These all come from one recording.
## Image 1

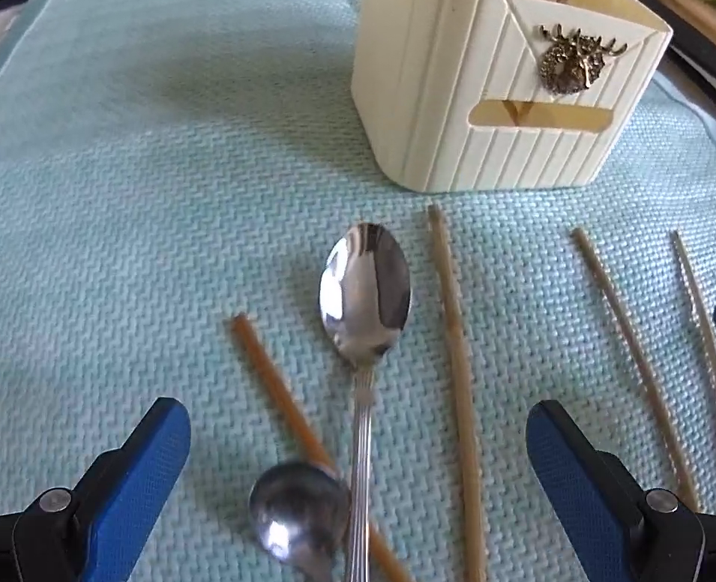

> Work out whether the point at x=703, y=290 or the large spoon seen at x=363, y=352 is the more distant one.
point at x=703, y=290
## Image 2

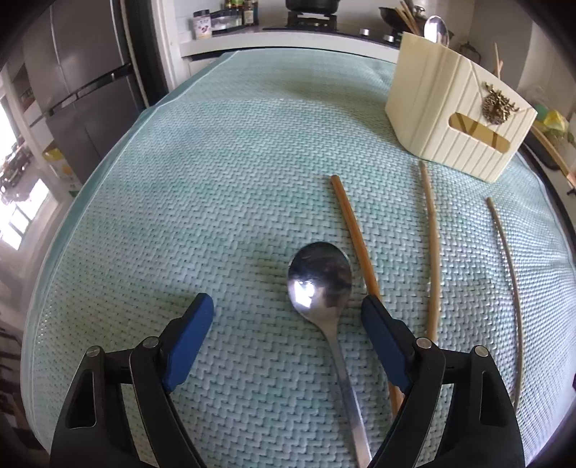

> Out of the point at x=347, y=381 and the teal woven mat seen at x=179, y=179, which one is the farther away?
teal woven mat seen at x=179, y=179
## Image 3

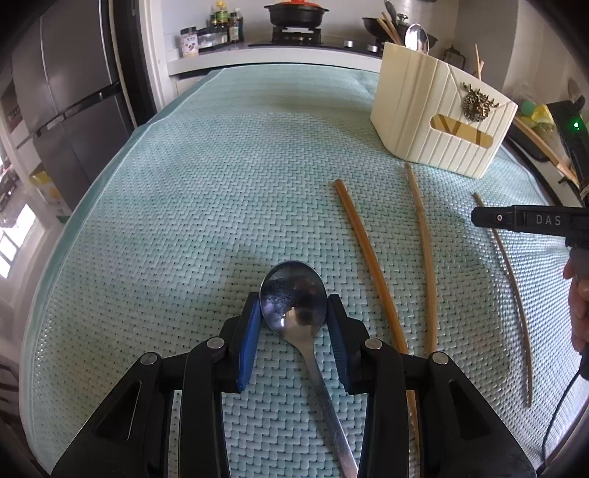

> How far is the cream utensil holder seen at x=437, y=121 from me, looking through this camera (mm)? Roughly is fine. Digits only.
177
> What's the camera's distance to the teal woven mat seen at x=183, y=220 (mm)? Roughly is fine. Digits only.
162
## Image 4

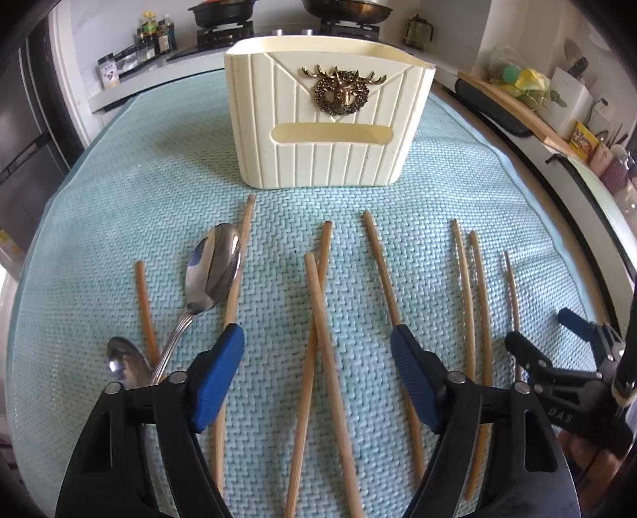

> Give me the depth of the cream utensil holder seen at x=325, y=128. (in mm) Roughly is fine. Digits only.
167
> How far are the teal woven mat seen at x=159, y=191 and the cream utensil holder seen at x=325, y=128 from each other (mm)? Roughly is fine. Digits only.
182
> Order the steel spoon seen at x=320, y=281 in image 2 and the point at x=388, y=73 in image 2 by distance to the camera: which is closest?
steel spoon seen at x=320, y=281 in image 2
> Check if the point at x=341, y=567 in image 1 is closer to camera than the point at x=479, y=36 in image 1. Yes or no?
Yes
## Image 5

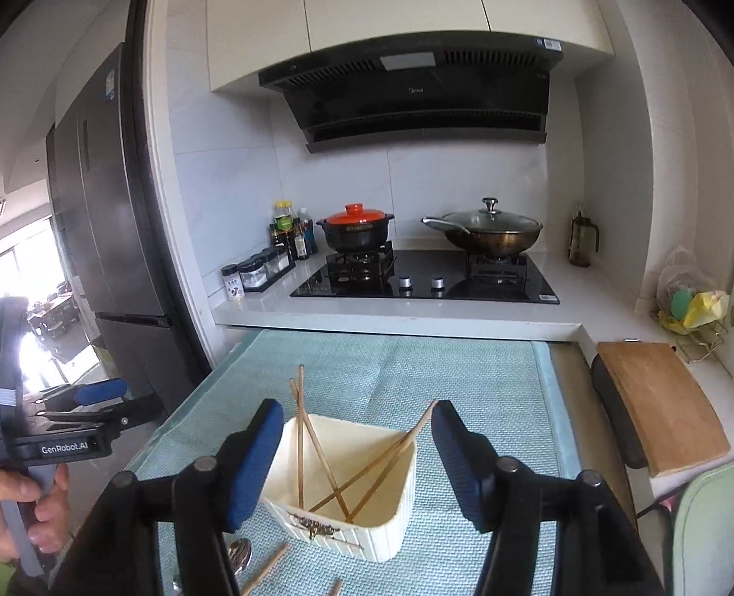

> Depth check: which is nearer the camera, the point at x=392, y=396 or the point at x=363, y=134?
point at x=392, y=396
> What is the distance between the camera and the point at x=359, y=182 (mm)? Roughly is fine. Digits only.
1175
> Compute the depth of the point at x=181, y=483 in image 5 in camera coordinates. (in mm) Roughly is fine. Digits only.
59
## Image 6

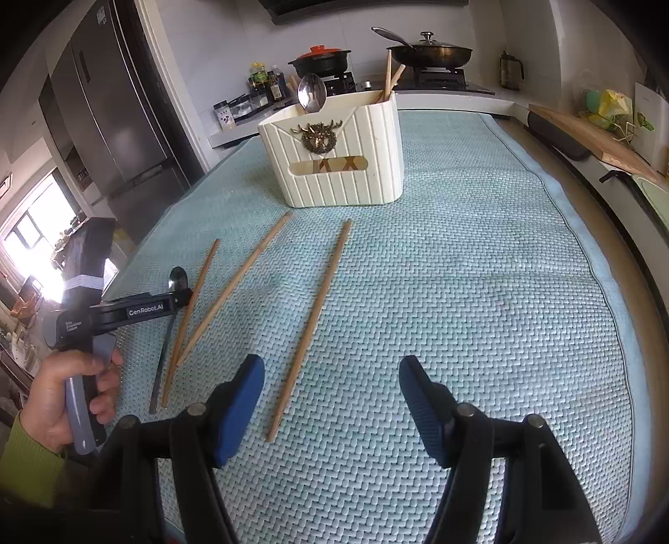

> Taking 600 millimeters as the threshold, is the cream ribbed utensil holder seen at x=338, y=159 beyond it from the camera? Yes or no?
No
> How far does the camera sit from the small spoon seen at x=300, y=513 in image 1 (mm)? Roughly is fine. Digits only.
145
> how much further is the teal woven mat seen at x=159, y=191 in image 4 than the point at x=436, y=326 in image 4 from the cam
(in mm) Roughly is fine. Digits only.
56
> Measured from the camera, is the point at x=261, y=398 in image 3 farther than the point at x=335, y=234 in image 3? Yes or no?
No
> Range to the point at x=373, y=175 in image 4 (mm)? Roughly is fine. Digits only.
216
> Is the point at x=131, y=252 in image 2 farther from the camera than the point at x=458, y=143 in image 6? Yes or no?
No
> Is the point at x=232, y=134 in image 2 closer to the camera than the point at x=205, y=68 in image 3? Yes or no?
Yes
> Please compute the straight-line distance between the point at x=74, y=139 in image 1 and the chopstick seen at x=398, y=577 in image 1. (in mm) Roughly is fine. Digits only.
317
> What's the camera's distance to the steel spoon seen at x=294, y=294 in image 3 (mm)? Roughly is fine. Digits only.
105
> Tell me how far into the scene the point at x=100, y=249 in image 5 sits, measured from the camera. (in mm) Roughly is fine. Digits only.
878
